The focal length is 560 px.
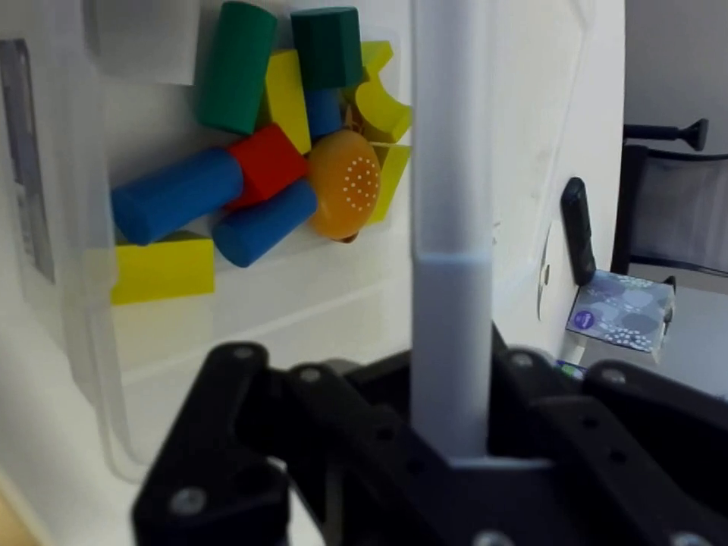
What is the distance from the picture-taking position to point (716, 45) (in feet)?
6.940

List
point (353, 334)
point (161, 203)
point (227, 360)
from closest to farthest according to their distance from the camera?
point (227, 360), point (161, 203), point (353, 334)

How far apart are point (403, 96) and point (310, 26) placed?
13.8 centimetres

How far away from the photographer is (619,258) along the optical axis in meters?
1.953

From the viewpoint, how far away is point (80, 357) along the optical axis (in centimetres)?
25.8

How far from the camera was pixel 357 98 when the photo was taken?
1.128 feet

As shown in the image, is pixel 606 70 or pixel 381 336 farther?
pixel 606 70

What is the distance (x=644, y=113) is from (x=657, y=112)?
0.157 feet

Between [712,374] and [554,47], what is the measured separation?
2706mm

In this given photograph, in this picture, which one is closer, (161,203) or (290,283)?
(161,203)

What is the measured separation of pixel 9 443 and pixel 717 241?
97.43 inches

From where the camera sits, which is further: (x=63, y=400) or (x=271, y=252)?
(x=271, y=252)

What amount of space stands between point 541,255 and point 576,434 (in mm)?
689

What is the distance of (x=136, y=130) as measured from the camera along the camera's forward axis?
264 millimetres

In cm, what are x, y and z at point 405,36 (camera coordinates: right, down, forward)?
(3.0, -17.3, 41.0)

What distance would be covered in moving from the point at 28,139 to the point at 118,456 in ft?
0.560

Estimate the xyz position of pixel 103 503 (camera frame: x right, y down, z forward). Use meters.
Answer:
(-0.140, 0.124, 0.296)

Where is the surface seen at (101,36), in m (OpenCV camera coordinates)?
(-0.114, -0.102, 0.238)

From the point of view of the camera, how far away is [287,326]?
371mm

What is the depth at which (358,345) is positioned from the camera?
0.439 meters

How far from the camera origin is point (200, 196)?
0.881 feet

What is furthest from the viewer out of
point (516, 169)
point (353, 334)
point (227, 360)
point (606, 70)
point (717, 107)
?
point (717, 107)

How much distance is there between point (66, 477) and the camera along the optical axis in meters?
0.275
